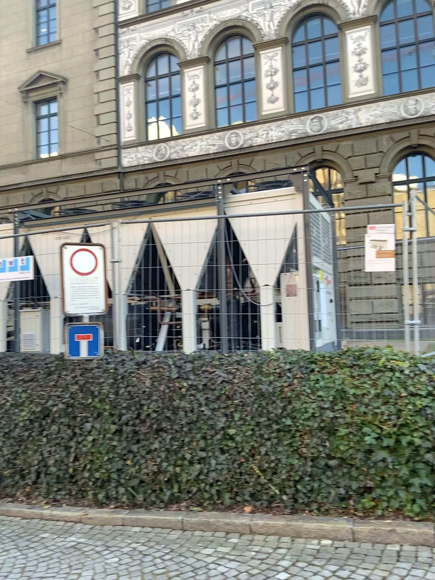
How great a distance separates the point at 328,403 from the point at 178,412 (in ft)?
4.70

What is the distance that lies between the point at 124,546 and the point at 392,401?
2457 mm

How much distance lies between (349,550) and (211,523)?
3.92 feet

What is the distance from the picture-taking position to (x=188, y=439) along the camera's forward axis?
4.54m

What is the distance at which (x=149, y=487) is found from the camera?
183 inches

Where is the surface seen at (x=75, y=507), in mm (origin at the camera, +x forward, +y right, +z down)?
(4738, -1396, 2203)

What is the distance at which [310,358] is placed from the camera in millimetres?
4449

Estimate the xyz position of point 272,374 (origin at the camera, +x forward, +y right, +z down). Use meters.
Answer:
(4.43, 0.51, 0.83)

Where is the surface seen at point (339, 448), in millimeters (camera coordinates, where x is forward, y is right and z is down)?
(3992, 1022, 1368)

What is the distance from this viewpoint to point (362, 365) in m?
4.17

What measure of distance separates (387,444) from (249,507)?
1.35m

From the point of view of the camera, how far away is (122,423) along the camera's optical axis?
15.9 feet

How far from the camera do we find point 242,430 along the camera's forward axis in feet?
14.3

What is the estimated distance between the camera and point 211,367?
4711 mm

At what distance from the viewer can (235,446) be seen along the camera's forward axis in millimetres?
4352

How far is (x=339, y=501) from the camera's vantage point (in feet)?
13.1
